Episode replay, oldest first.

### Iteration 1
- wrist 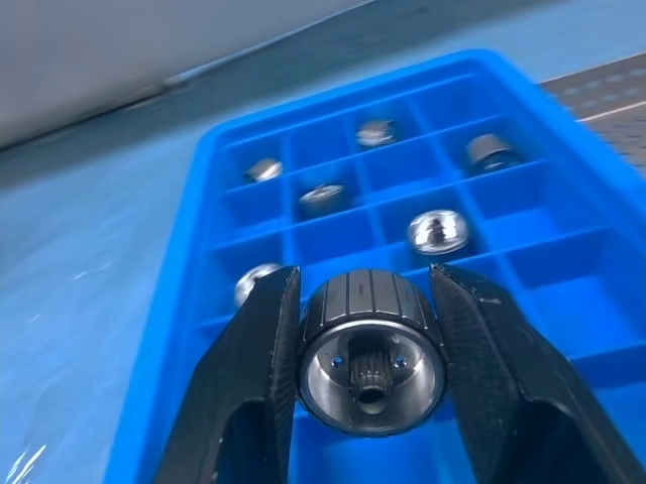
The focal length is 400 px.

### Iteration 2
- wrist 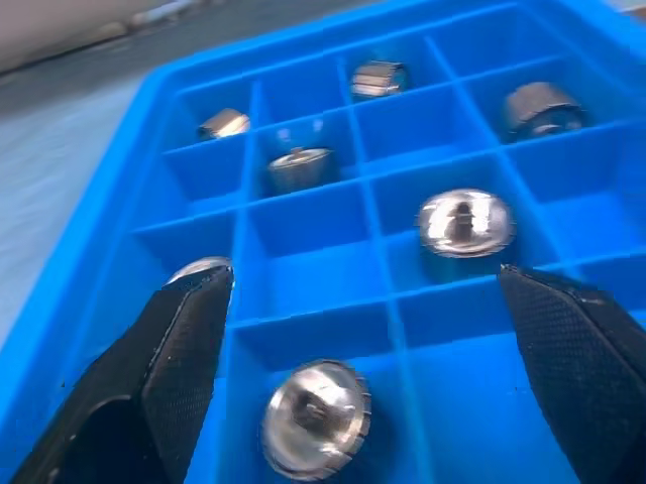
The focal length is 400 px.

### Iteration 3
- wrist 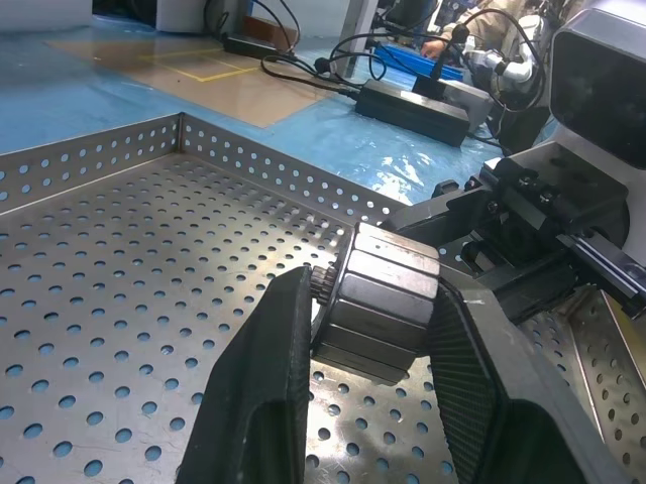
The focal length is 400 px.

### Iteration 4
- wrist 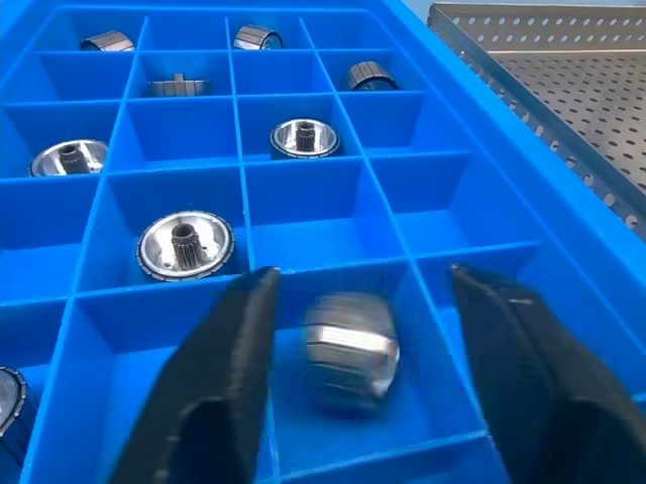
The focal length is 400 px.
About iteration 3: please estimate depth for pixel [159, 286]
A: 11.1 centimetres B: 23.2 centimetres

B

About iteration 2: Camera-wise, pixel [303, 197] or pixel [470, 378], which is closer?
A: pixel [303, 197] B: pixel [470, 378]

B

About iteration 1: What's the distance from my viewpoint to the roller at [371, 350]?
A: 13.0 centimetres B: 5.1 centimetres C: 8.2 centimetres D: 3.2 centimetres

C

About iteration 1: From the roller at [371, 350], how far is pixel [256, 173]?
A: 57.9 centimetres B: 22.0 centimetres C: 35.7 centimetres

B

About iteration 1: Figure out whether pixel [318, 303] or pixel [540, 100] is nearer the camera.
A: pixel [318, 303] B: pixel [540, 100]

A

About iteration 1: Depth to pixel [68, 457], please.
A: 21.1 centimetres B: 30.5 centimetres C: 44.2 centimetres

A

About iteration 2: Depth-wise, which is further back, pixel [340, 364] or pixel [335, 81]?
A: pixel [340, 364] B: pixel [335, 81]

B

